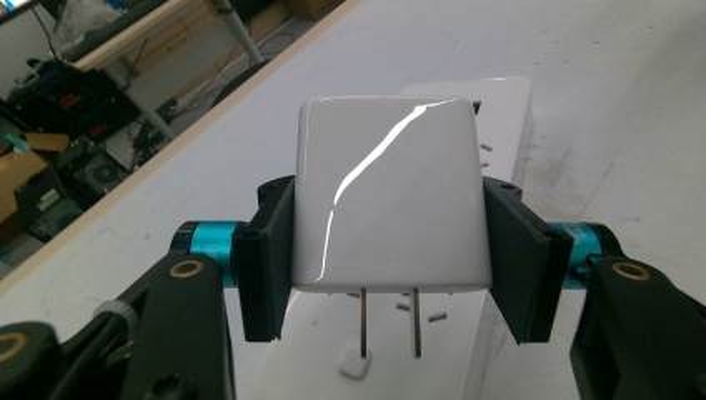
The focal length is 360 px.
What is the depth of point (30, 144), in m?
1.97
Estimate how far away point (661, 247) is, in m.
0.16
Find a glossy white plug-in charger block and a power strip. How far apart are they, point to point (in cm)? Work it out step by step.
Glossy white plug-in charger block: at (390, 237), depth ≈ 7.2 cm
Power strip: at (310, 370), depth ≈ 14.7 cm
Gap in the image plane ≈ 6.7 cm
Depth gap = 14.7 - 7.2 = 7.5 cm
Straight-line distance = sqrt(gap in the image plane^2 + depth gap^2) = sqrt(6.7^2 + 7.5^2) = 10.1 cm
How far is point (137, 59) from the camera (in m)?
2.12
